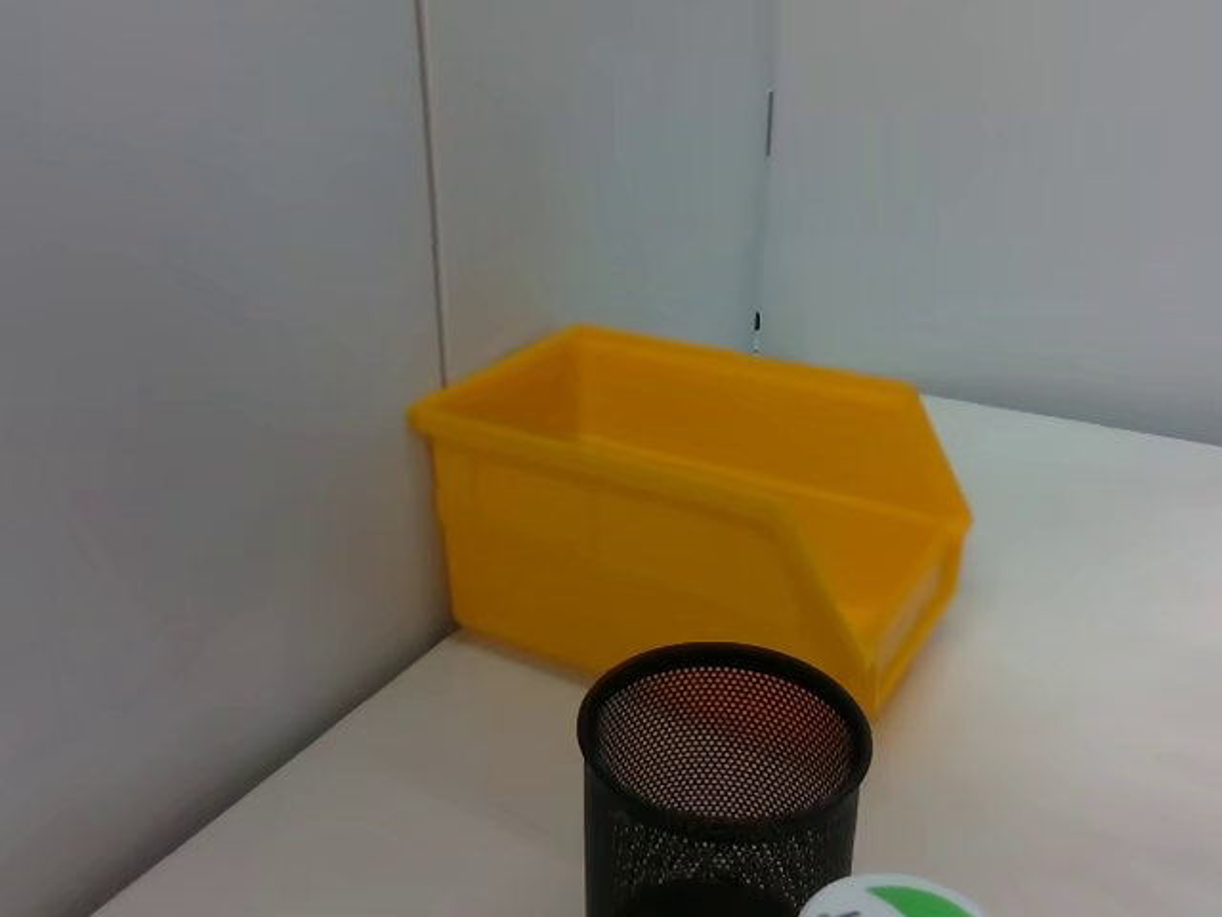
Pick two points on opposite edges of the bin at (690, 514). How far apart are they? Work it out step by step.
Physical size ~ 24.4 cm
Edges: (432, 475), (962, 561)
Size in the image = sqrt((962 - 432)**2 + (561 - 475)**2) = 537 px
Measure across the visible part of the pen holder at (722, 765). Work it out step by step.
Physical size ~ 7.5 cm
Edges: (585, 780), (863, 780)
Size in the image = 863 - 585 = 278 px
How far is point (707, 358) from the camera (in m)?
0.57
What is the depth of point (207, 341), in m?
0.41
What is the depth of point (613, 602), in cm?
49.8
